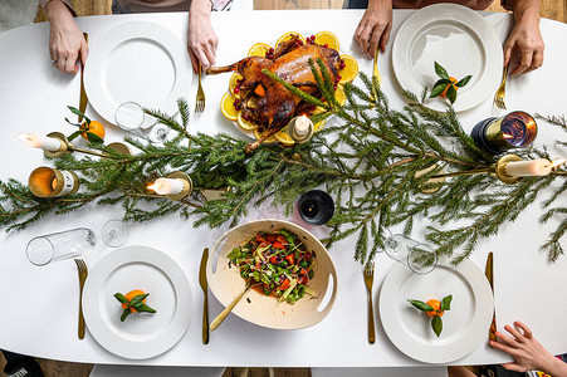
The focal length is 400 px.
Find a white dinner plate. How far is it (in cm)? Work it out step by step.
Pixel: (159, 298)
Edges: (123, 248), (150, 356)
Span in the image = √((150 - 123)² + (356 - 248)²) = 111 px
True span ≈ 27.6 cm
Distance = focal length × true span / span in the image = 400 × 27.6 / 111 = 99.5 cm
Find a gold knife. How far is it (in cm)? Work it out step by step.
Pixel: (206, 295)
Edges: (205, 248), (205, 343)
Span in the image = 343 - 248 = 95 px
True span ≈ 23.6 cm
Distance = focal length × true span / span in the image = 400 × 23.6 / 95 = 99.4 cm
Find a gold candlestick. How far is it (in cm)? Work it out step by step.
Pixel: (489, 170)
Edges: (431, 177), (522, 160)
Span in the image = √((522 - 431)² + (177 - 160)²) = 93 px
True span ≈ 17.0 cm
Distance = focal length × true span / span in the image = 400 × 17.0 / 93 = 73.1 cm
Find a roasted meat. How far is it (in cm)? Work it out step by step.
Pixel: (274, 93)
Edges: (243, 112), (324, 47)
Span in the image = √((324 - 243)² + (112 - 47)²) = 104 px
True span ≈ 24.1 cm
Distance = focal length × true span / span in the image = 400 × 24.1 / 104 = 92.7 cm
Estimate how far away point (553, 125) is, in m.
0.998
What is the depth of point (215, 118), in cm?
103.5
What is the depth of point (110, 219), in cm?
102.6
